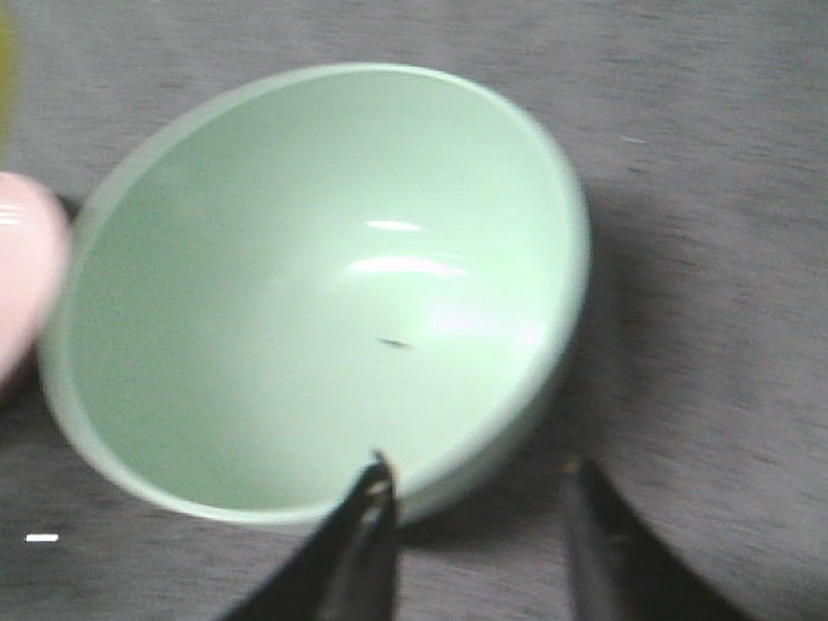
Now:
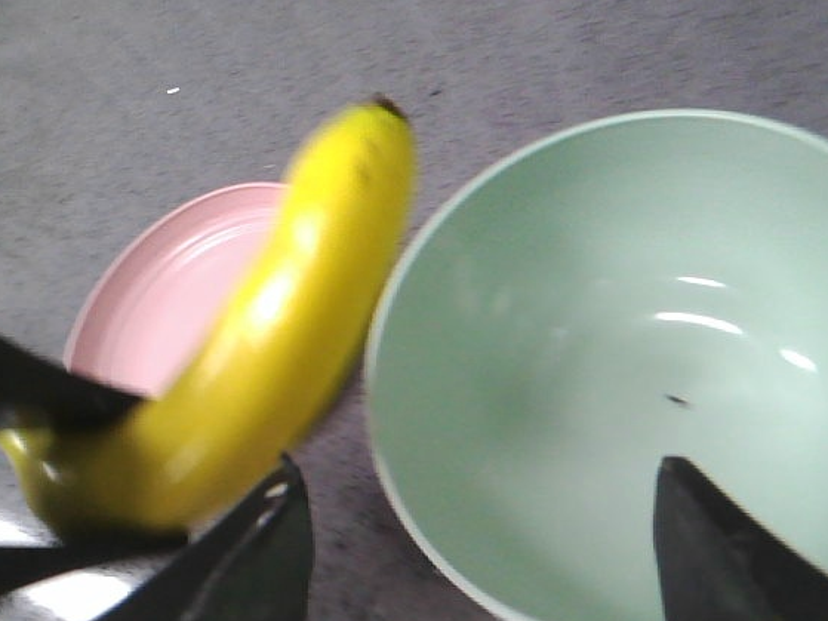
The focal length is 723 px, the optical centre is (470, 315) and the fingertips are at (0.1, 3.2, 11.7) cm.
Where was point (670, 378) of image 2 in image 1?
[387, 322]
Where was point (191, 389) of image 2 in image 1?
out of view
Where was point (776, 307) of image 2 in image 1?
[466, 243]
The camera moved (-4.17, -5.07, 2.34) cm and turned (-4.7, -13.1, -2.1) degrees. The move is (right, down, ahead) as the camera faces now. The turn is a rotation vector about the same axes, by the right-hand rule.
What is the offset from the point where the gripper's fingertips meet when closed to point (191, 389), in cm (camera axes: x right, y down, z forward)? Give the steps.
In image 1: out of view, so can't triangulate
Estimated depth ~ 21.3 cm
Right of the camera = (x - centre x) * depth / focal length = (191 - 470) * 21.3 / 723 = -8.2 cm
Down from the camera = (y - centre y) * depth / focal length = (389 - 315) * 21.3 / 723 = 2.2 cm
From the fingertips = (right, down, depth) - fingertips = (-8.2, 2.2, 21.3) - (0.1, 3.2, 11.7) = (-8.3, -1.0, 9.6) cm
Would the fingertips close on that exact spot? no
